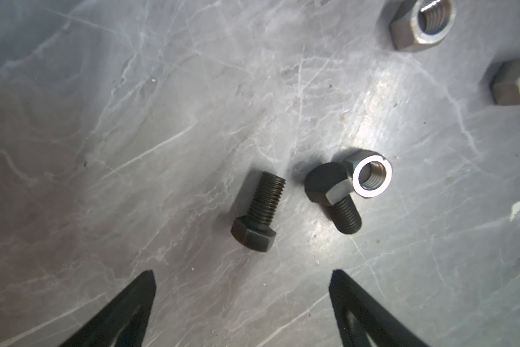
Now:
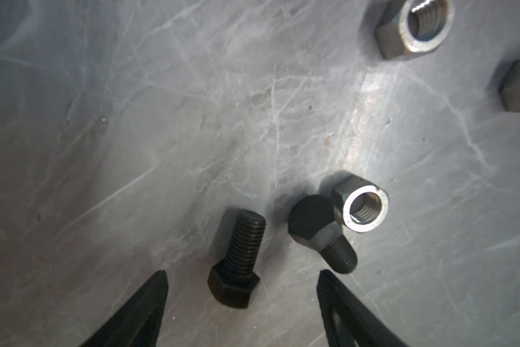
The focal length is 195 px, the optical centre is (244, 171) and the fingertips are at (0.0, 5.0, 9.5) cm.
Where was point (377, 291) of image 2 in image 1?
[376, 259]
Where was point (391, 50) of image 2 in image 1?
[402, 42]
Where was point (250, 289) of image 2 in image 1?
[269, 238]
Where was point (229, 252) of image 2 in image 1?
[252, 205]
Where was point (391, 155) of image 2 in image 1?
[396, 134]
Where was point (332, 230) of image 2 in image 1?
[344, 186]
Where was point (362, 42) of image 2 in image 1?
[378, 34]
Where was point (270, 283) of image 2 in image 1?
[282, 243]
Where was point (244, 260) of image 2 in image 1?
[266, 211]
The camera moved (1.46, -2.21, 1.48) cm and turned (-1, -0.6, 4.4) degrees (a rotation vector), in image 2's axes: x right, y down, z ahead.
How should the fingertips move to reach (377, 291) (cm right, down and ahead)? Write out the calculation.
In image 1: (376, 259)
Lens distortion: small
With the camera's turn undone = (376, 259) rotated by (1, 0.6, -4.4) degrees = (384, 245)
Shift in y = 245 − 291 = -46 px
Pixels from centre = 245 − 171 = 74 px
Depth = (focal length × move down − pixels from centre × move ahead) / shift = (195 × (-2.21) − 74 × 1.48) / (-46) = (-430.95 − 109.52) / (-46) = -540.47 / (-46) = 11.7 cm
Right of the camera ≈ 8.0 cm
Down from the camera ≈ 6.7 cm
Offset = (right, down, depth) − fingertips = (8.0, 6.7, 11.7) − (0.0, 5.0, 9.5) = (8.0, 1.7, 2.2) cm
Between the fingers? no
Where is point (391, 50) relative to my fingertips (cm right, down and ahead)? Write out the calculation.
In image 1: (402, 42)
Lens distortion: small
With the camera's turn undone = (402, 42) rotated by (1, 0.6, -4.4) degrees = (397, 24)
Shift in y = 24 − 50 = -26 px
Pixels from centre = 24 − 171 = -147 px
Depth = (focal length × move down − pixels from centre × move ahead) / shift = (195 × (-2.21) − (-147) × 1.48) / (-26) = (-430.95 − (-217.56)) / (-26) = -213.39 / (-26) = 8.2 cm
Right of the camera ≈ 6.2 cm
Down from the camera ≈ -4.7 cm
Offset = (right, down, depth) − fingertips = (6.2, -4.7, 8.2) − (0.0, 5.0, 9.5) = (6.2, -9.7, -1.3) cm
Between the fingers? no
